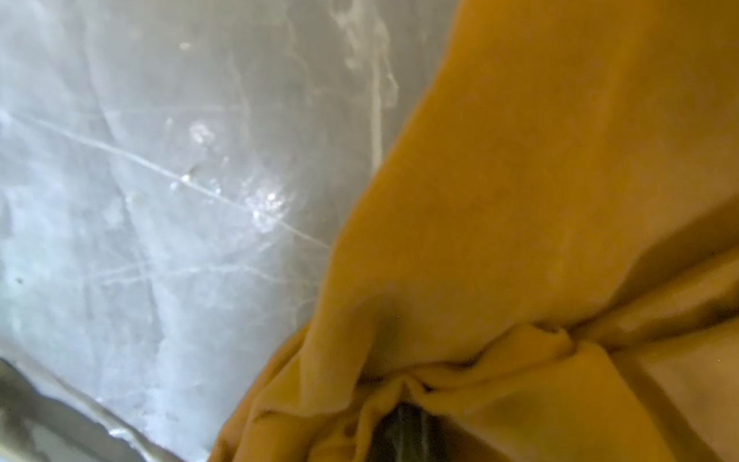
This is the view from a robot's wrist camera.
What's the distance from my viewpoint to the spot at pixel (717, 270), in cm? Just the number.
6.7
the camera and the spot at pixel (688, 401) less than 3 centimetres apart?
no
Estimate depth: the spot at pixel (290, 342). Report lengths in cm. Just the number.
8.5
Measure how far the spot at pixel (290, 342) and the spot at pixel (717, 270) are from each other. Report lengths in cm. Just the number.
8.4
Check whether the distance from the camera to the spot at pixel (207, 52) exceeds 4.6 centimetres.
yes
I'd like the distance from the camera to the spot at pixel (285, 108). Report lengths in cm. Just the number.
6.9
